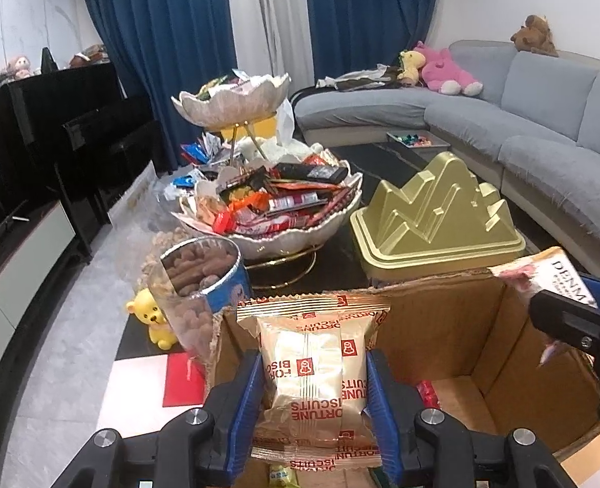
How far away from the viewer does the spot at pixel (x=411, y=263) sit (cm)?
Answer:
30.4 cm
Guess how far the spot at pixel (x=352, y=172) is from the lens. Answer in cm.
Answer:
77.3 cm
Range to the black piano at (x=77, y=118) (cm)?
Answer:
118.0 cm
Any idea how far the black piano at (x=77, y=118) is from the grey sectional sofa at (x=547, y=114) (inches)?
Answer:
96.0 in
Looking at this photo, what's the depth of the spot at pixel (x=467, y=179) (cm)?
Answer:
30.0 cm
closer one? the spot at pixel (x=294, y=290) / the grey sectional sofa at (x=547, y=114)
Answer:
the spot at pixel (x=294, y=290)
